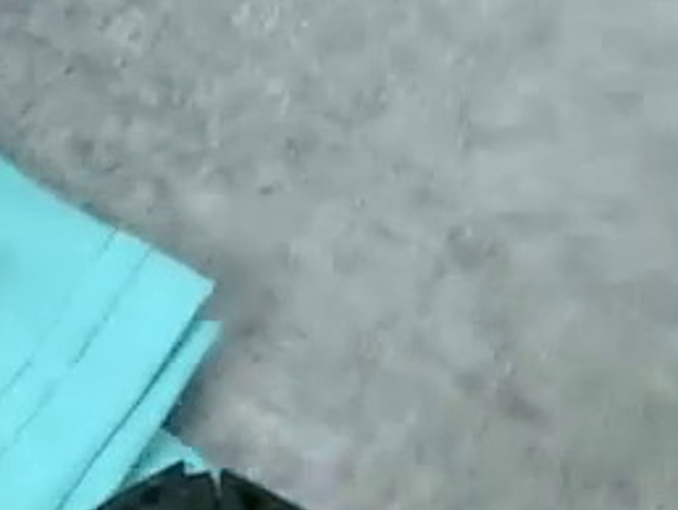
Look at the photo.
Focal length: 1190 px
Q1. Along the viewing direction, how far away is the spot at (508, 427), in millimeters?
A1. 246 millimeters

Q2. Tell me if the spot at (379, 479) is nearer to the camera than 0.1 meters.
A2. no

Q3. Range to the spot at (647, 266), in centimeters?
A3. 25.7 centimeters

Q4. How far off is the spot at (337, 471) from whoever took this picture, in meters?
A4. 0.234 meters

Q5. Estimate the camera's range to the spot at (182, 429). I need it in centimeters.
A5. 22.4 centimeters

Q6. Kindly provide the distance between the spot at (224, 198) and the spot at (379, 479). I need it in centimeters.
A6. 6.4 centimeters

